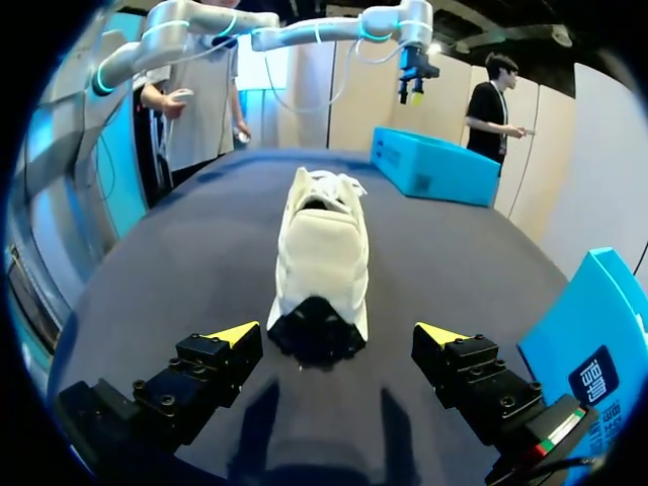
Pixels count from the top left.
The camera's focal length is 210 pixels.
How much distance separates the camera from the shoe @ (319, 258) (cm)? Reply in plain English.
Measured from the camera, the shoe @ (319, 258) is 12cm away.
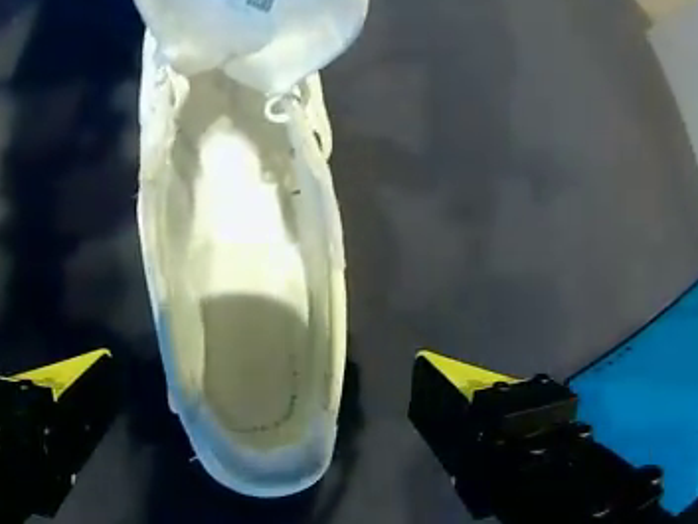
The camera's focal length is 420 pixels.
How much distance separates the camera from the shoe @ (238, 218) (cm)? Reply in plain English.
Measured from the camera, the shoe @ (238, 218) is 22cm away.
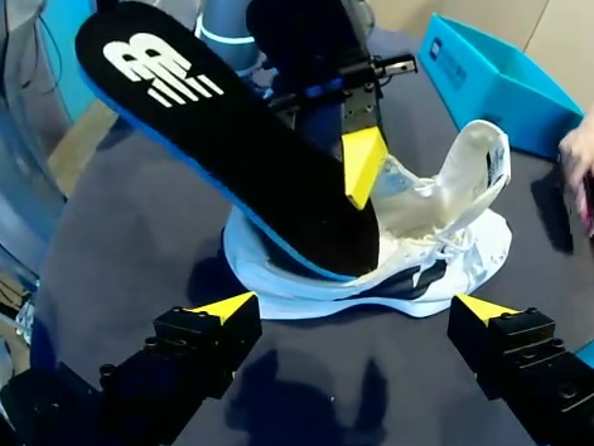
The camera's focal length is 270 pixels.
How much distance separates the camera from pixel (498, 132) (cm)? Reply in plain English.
Measured from the camera, pixel (498, 132) is 13cm away.
